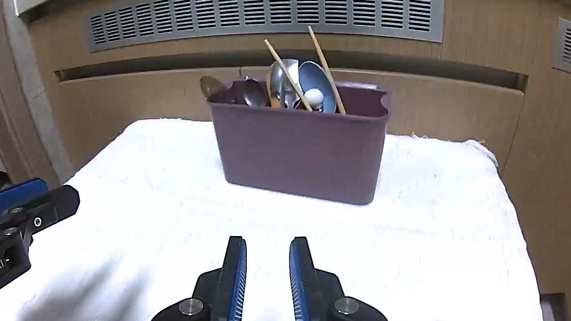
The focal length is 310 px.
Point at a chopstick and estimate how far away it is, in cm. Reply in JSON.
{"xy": [315, 41], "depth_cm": 33.0}
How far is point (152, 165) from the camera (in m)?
0.426
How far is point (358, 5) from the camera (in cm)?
36.1
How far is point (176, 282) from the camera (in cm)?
26.1
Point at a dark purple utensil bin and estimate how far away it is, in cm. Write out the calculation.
Location: (295, 152)
Edges: (214, 129), (382, 148)
Span in pixels = sqrt((382 - 214)^2 + (148 - 129)^2) = 169 px
Real span: about 17.7 cm
Depth = focal length * real span / span in pixels = 310 * 17.7 / 169 = 32.5 cm
